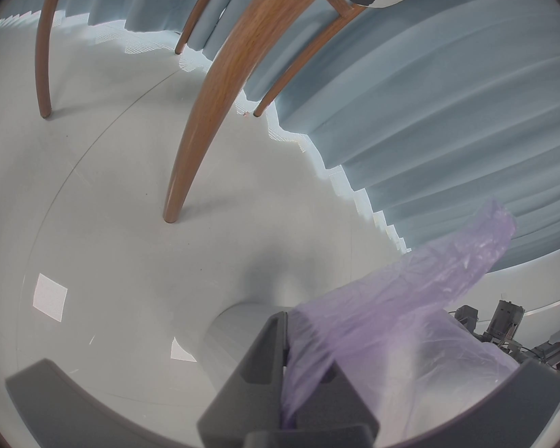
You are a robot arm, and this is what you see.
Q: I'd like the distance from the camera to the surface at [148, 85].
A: approximately 11.9 inches
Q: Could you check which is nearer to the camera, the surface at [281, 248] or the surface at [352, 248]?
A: the surface at [281, 248]
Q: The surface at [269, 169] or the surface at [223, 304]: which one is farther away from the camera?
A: the surface at [269, 169]
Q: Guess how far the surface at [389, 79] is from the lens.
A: approximately 14.5 inches
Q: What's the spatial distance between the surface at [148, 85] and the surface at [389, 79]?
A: approximately 25.8 inches
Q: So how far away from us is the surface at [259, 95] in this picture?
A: approximately 17.9 inches
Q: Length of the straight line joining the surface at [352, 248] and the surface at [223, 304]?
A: approximately 20.6 inches
